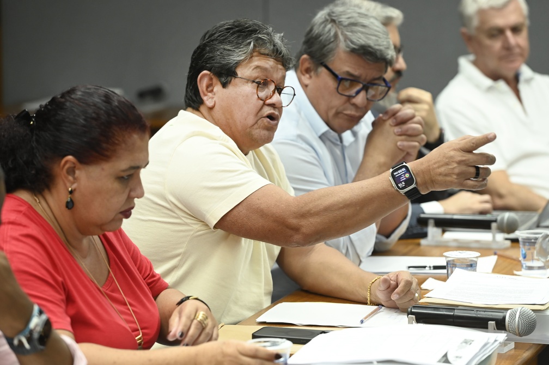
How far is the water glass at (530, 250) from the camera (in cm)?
481.0
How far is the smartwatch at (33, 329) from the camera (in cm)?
313.0
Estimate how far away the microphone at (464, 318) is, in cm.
402.5
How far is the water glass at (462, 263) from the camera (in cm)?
455.1
